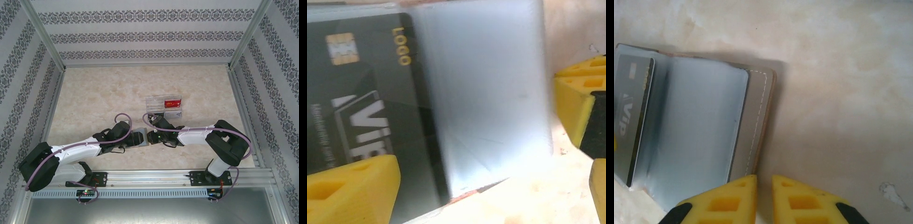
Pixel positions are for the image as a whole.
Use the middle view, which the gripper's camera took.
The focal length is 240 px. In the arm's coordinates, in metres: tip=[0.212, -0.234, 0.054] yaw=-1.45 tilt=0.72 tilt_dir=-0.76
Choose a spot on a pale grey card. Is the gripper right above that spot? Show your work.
Pale grey card: pixel (484, 90)
Going straight down, the gripper lands at: (459, 148)
Error right in the picture ≈ 0.014 m
Error up in the picture ≈ 0.029 m
Picture right, in the arm's axes = (cos(yaw), sin(yaw)) = (cos(-1.45), sin(-1.45)) = (0.121, -0.993)
Picture up, in the arm's axes = (-sin(yaw), cos(yaw)) = (0.993, 0.121)
Move = error right * picture right + error up * picture up = 0.014 * (0.121, -0.993) + 0.029 * (0.993, 0.121) = (0.030, -0.010) m
Goal = tip + move = (0.212, -0.234) + (0.030, -0.010) = (0.242, -0.244) m
Distance to move = sqrt(0.030^2 + (-0.010)^2) = 0.032 m
Lined up (within 0.02 m)? 0.032 >= 0.02, so no
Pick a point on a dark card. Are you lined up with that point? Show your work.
Dark card: pixel (361, 97)
Going straight down, the gripper lands at: (459, 148)
Error right in the picture ≈ -0.043 m
Error up in the picture ≈ 0.027 m
Picture right, in the arm's axes = (cos(yaw), sin(yaw)) = (cos(-1.45), sin(-1.45)) = (0.121, -0.993)
Picture up, in the arm's axes = (-sin(yaw), cos(yaw)) = (0.993, 0.121)
Move = error right * picture right + error up * picture up = -0.043 * (0.121, -0.993) + 0.027 * (0.993, 0.121) = (0.022, 0.046) m
Goal = tip + move = (0.212, -0.234) + (0.022, 0.046) = (0.234, -0.188) m
Distance to move = sqrt(0.022^2 + 0.046^2) = 0.051 m
Lined up (within 0.02 m)? 0.051 >= 0.02, so no
